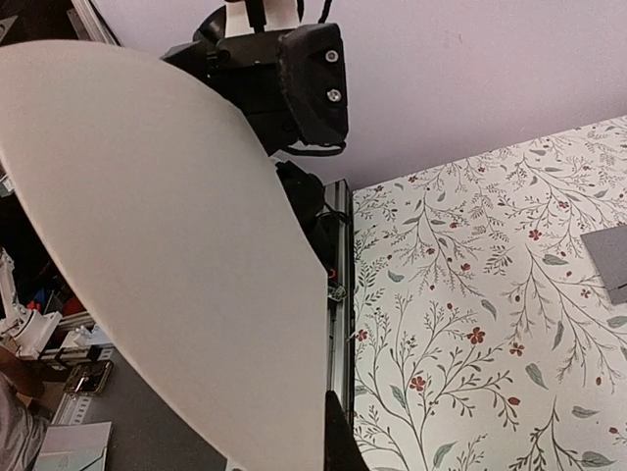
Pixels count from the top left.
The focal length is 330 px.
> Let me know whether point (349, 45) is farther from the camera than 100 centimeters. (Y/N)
N
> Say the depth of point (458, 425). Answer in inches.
9.6
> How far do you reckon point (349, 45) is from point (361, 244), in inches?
13.2
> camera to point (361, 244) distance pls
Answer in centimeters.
49.0
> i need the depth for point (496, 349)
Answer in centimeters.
28.1
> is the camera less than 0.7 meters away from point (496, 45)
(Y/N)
Y
